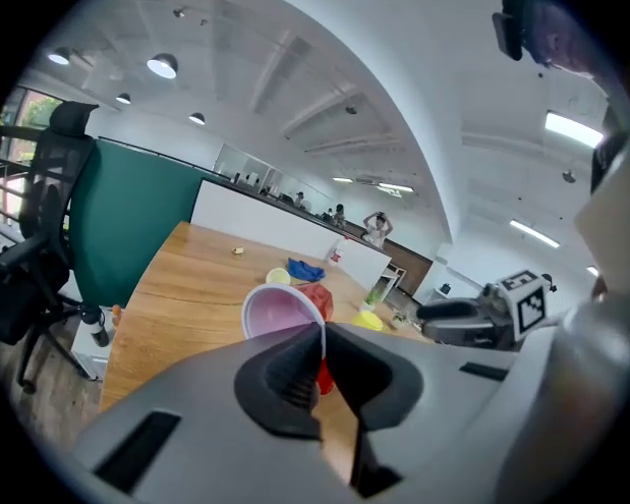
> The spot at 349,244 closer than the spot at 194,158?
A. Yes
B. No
A
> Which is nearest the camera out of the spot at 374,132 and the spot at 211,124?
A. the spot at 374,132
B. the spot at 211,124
A
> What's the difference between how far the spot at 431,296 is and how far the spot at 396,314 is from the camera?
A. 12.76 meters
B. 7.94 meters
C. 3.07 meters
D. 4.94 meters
C
